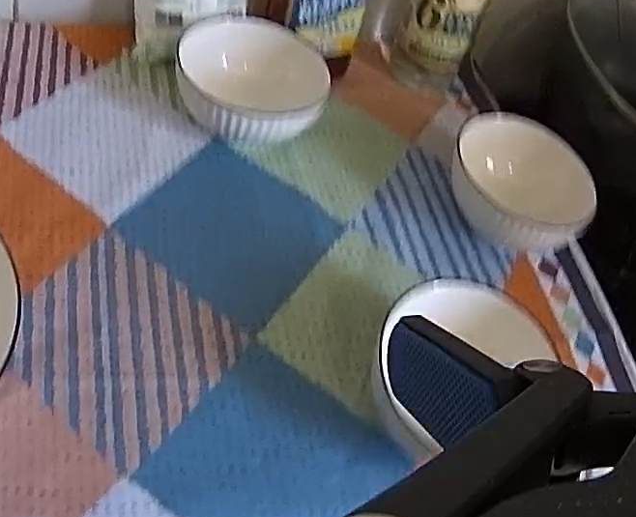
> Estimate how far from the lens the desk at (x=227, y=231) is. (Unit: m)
Measured from the camera, the desk at (x=227, y=231) is 0.496m away.
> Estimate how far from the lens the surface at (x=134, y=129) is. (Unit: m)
Measured from the camera, the surface at (x=134, y=129) is 0.534m away.
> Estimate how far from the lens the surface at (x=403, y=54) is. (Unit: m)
Measured from the camera, the surface at (x=403, y=54) is 0.647m away.
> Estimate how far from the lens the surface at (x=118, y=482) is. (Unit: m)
Measured from the camera, the surface at (x=118, y=482) is 0.365m away.
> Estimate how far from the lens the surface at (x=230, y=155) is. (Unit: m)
Measured from the camera, the surface at (x=230, y=155) is 0.545m away.
